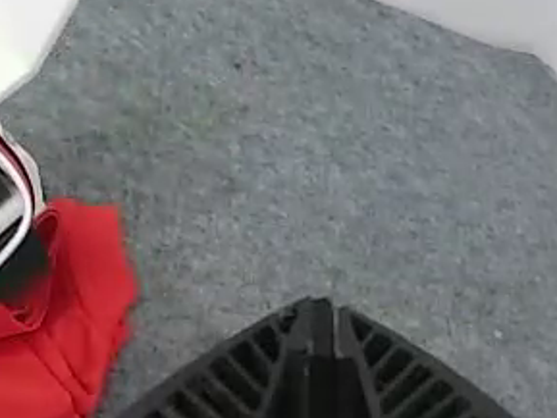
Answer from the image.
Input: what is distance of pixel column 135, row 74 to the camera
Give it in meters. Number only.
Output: 0.51
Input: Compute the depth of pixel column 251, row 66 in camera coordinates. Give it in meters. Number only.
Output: 0.56
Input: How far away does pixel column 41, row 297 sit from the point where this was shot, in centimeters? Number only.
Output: 37
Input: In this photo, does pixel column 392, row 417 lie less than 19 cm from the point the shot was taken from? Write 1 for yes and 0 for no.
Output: 1
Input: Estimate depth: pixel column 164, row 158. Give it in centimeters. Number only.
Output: 49
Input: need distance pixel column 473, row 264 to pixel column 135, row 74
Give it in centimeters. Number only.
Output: 24
